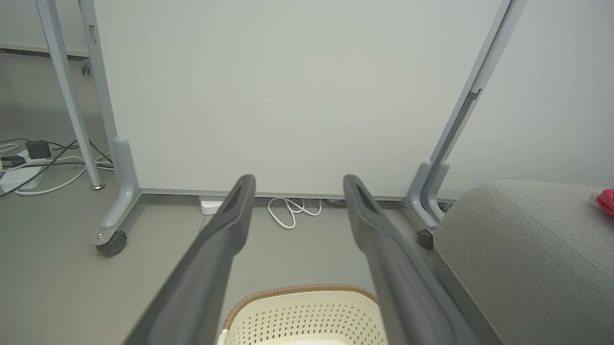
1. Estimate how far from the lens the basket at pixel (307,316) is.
Estimated at 464 mm.
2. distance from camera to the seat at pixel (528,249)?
414 mm or so.
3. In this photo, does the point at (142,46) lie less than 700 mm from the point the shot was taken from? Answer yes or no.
yes
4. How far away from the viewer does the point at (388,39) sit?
Looks like 594 mm.
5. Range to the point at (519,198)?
That's 483 mm.
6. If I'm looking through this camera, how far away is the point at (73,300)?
Roughly 476 mm.
